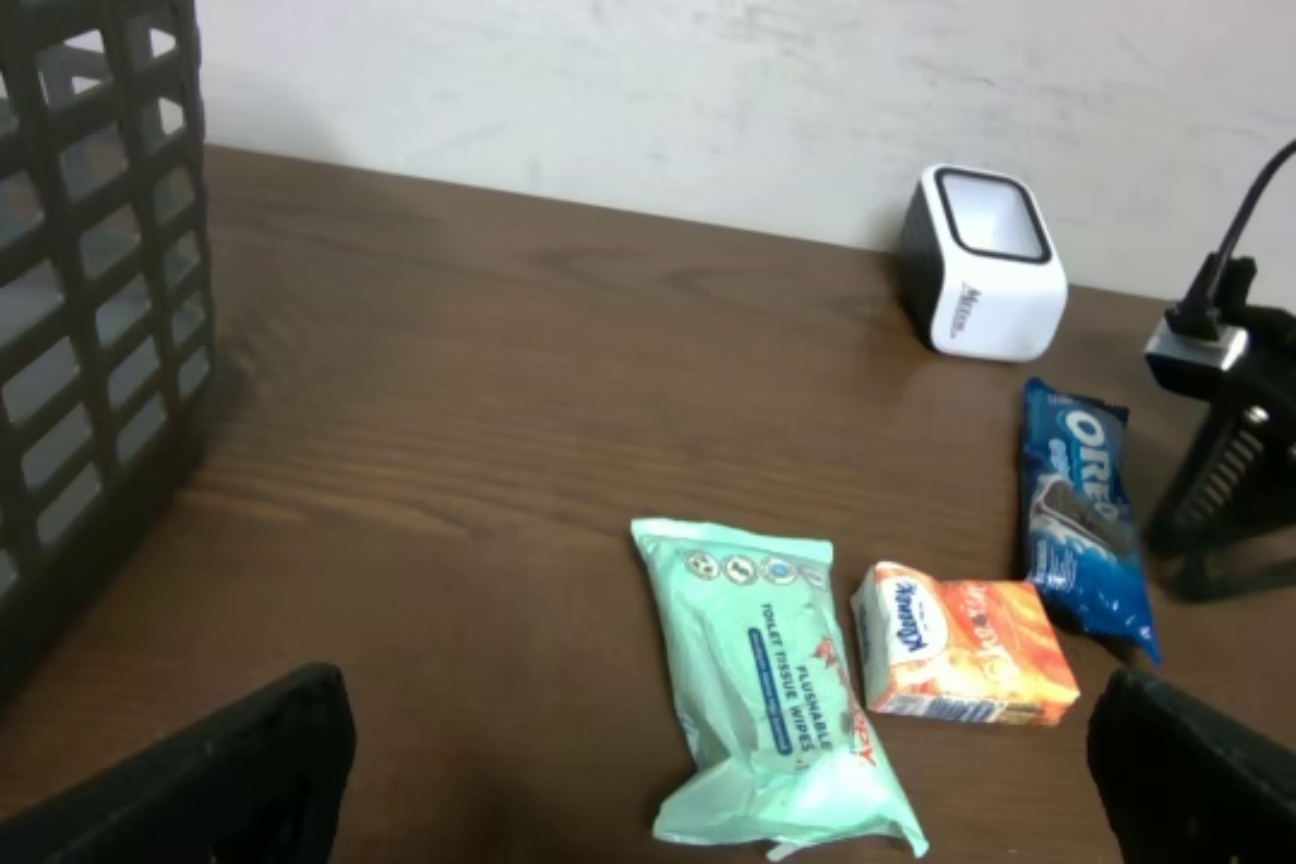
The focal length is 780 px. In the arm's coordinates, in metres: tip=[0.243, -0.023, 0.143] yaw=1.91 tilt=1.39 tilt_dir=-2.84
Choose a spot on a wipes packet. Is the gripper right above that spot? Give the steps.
Wipes packet: at (793, 783)
Going straight down, the gripper lands: below the image
Offset right in the image ≈ 0.050 m
Offset up in the image ≈ 0.067 m
Image right, in the arm's axes = (cos(yaw), sin(yaw)) = (cos(1.91), sin(1.91)) = (-0.333, 0.943)
Image up, in the arm's axes = (-sin(yaw), cos(yaw)) = (-0.943, -0.333)
Move = offset right × image right + offset up × image up = 0.050 × (-0.333, 0.943) + 0.067 × (-0.943, -0.333) = (-0.080, 0.025) m
Target = tip + move = (0.243, -0.023) + (-0.080, 0.025) = (0.163, 0.002) m
Distance to move = √((-0.080)² + 0.025²) = 0.084 m
Lined up (within 0.02 m)? 0.084 ≥ 0.02, so no
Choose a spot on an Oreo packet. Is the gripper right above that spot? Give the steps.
Oreo packet: at (1081, 531)
Going straight down, the gripper lands: below the image
Offset right in the image ≈ 0.195 m
Offset up in the image ≈ 0.202 m
Image right, in the arm's axes = (cos(yaw), sin(yaw)) = (cos(1.91), sin(1.91)) = (-0.333, 0.943)
Image up, in the arm's axes = (-sin(yaw), cos(yaw)) = (-0.943, -0.333)
Move = offset right × image right + offset up × image up = 0.195 × (-0.333, 0.943) + 0.202 × (-0.943, -0.333) = (-0.255, 0.117) m
Target = tip + move = (0.243, -0.023) + (-0.255, 0.117) = (-0.012, 0.094) m
Distance to move = √((-0.255)² + 0.117²) = 0.281 m
Lined up (within 0.02 m)? 0.281 ≥ 0.02, so no
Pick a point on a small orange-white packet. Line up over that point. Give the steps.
Small orange-white packet: at (963, 663)
Going straight down, the gripper lands: below the image
Offset right in the image ≈ 0.116 m
Offset up in the image ≈ 0.117 m
Image right, in the arm's axes = (cos(yaw), sin(yaw)) = (cos(1.91), sin(1.91)) = (-0.333, 0.943)
Image up, in the arm's axes = (-sin(yaw), cos(yaw)) = (-0.943, -0.333)
Move = offset right × image right + offset up × image up = 0.116 × (-0.333, 0.943) + 0.117 × (-0.943, -0.333) = (-0.149, 0.070) m
Target = tip + move = (0.243, -0.023) + (-0.149, 0.070) = (0.094, 0.047) m
Distance to move = √((-0.149)² + 0.070²) = 0.165 m
Lined up before moving (within 0.02 m)? 0.165 ≥ 0.02, so no
